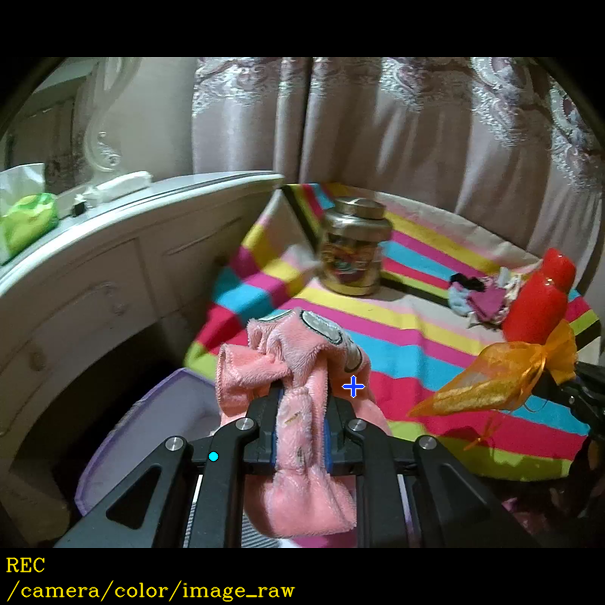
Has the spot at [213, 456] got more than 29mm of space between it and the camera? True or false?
true

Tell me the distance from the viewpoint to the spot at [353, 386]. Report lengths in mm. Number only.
134

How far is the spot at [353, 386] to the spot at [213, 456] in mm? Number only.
93

